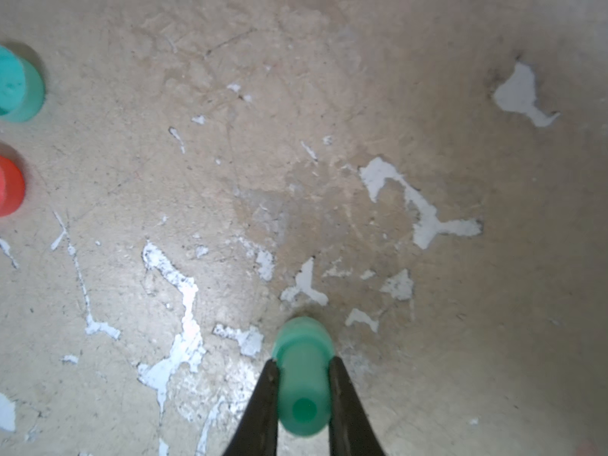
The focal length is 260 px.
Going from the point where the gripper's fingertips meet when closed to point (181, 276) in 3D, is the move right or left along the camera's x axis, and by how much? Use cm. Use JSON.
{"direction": "left", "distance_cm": 5.5}

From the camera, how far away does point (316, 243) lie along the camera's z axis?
0.118 meters

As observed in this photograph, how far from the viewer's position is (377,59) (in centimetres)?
11.3

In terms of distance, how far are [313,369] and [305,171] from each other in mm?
74

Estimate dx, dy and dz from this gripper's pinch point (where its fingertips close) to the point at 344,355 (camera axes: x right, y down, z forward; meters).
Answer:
(0.020, 0.006, 0.027)

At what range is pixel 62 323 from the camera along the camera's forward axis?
115 millimetres

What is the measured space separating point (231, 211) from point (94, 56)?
0.084 m

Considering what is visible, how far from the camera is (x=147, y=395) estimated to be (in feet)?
0.391

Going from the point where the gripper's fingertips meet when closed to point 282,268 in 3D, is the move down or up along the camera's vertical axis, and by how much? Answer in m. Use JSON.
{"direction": "up", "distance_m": 0.033}

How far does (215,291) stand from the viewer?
0.117 meters

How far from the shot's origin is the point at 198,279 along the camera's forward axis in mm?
116

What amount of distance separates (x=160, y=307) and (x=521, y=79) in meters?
0.190

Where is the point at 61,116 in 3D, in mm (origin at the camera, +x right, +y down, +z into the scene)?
(-104, -45, 108)

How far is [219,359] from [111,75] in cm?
12.7

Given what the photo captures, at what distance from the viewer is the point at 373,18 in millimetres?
112

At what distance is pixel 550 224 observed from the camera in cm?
12.2

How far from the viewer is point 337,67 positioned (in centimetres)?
11.2

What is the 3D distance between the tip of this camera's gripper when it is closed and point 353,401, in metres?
0.027

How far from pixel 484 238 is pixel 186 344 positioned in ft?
0.480

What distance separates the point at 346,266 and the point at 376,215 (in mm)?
26

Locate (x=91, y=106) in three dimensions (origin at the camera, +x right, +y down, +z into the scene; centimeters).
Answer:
(-9.2, -4.9, 10.8)

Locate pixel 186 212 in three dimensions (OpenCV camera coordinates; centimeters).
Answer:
(-5.3, -0.7, 11.4)
